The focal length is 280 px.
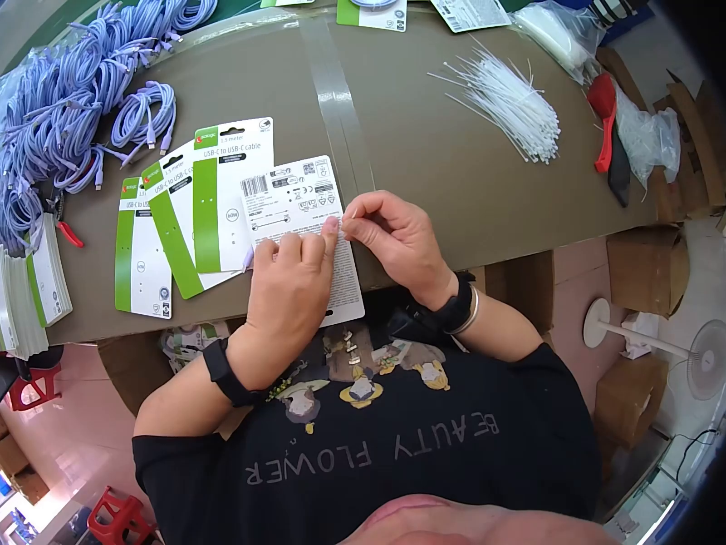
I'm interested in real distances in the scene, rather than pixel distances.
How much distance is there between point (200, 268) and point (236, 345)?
0.12 m

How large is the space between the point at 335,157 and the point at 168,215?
0.21m

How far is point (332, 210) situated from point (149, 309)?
0.26 meters

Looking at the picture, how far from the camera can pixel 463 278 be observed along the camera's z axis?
10.94 inches

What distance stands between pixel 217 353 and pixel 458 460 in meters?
0.22

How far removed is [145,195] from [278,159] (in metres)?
0.18

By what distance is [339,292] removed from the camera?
0.977 feet

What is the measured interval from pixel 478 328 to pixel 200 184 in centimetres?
35.3

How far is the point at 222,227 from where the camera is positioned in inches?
11.01

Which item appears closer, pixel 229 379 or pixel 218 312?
pixel 229 379

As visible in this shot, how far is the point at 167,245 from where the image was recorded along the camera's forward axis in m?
0.27

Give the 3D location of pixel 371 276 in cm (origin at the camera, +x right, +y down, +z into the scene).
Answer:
(1.0, 0.4, 31.5)

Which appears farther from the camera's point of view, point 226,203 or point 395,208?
point 226,203

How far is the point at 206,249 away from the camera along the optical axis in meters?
0.28

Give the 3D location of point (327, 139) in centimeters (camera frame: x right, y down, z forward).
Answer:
(-3.7, -15.2, 29.2)

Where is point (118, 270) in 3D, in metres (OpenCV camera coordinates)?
(-0.320, -0.004, 0.261)

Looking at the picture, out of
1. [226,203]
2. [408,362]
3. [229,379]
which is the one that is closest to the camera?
[229,379]

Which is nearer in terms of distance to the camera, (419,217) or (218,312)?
(419,217)

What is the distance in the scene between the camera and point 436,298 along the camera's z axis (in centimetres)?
26.9

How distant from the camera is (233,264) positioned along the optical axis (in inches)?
11.18

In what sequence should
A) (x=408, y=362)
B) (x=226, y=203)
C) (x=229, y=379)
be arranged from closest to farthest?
(x=229, y=379) < (x=408, y=362) < (x=226, y=203)

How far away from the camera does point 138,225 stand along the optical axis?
26.1 centimetres

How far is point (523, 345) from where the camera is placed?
0.29 meters
